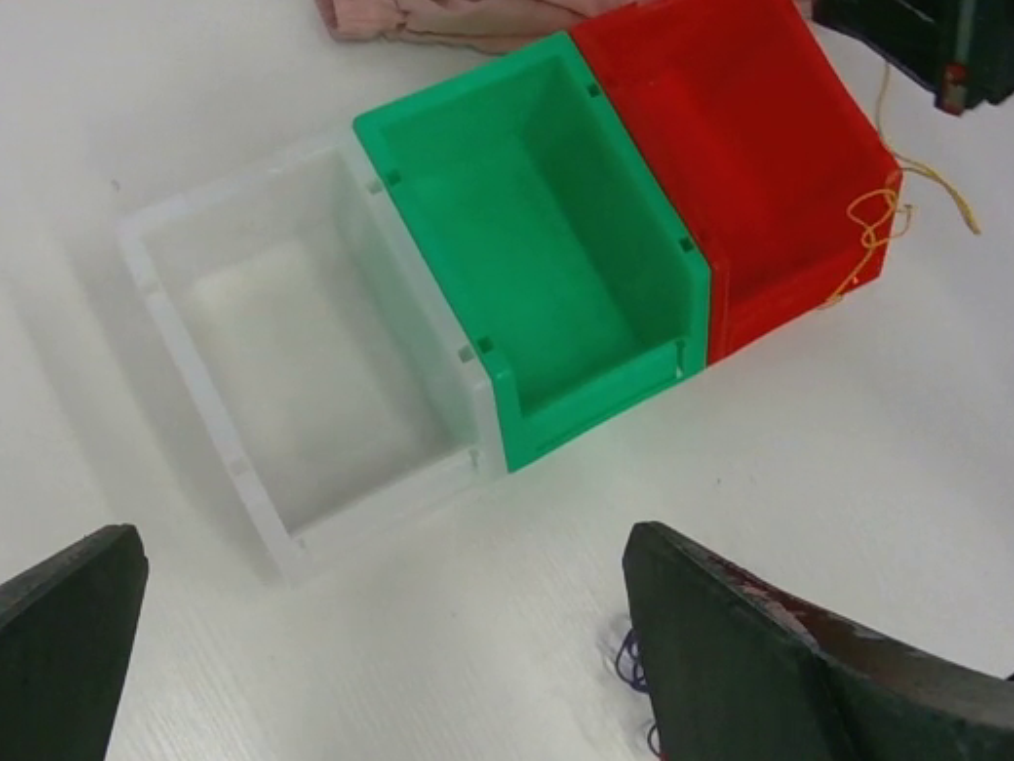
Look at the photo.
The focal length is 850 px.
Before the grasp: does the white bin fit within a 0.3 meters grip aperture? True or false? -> true
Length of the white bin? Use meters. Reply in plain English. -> 0.177 meters.
